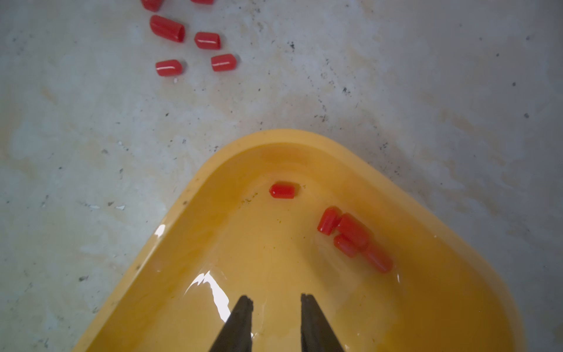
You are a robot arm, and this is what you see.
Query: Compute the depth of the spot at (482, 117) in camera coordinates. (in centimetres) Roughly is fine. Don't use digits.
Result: fifteen centimetres
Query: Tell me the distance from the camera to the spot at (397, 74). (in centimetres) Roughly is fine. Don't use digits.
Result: fifteen centimetres
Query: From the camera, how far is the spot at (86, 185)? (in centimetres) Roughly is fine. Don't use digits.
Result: sixteen centimetres
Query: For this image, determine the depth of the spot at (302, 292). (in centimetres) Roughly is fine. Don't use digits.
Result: fifteen centimetres
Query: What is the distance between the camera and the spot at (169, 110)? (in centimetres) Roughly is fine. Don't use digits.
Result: sixteen centimetres
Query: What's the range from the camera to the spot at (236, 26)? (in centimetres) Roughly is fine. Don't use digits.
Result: fifteen centimetres
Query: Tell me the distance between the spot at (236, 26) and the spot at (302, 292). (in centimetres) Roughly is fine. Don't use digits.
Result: twenty centimetres
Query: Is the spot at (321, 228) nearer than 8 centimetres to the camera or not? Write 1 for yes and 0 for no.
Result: 0
